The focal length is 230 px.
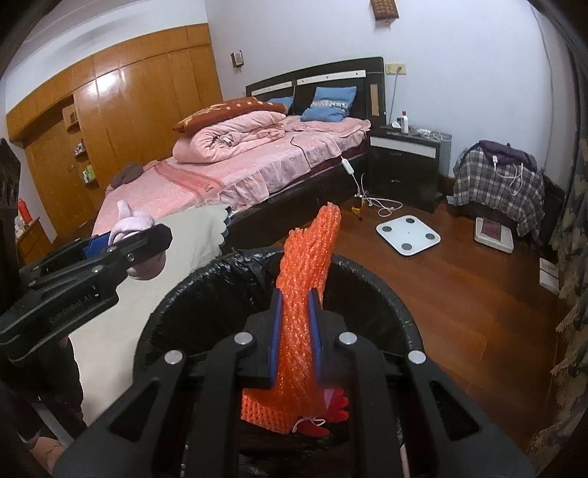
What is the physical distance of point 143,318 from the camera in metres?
0.293

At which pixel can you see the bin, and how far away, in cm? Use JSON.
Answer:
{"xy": [368, 275], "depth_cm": 28.1}

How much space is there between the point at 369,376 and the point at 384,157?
1.468 m

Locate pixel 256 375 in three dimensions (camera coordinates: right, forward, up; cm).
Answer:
(-1.3, 6.7, -4.6)

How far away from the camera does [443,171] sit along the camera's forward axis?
3.885 feet

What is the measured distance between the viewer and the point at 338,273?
1.010 ft

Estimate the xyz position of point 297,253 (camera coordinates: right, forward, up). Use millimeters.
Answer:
(2, 139, -8)

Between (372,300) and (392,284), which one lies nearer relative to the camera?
(372,300)

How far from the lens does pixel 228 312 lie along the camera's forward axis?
33.8cm

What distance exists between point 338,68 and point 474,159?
4.214 feet

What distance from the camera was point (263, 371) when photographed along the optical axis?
0.225ft

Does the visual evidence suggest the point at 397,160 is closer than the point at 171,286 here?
No

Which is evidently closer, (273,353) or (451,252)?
(273,353)

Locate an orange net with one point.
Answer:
[305,287]

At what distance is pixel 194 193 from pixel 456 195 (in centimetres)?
142.6

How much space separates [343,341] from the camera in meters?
0.079

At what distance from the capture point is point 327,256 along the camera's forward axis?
13.4 cm

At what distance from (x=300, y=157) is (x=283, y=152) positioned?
0.095m

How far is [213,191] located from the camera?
939 millimetres
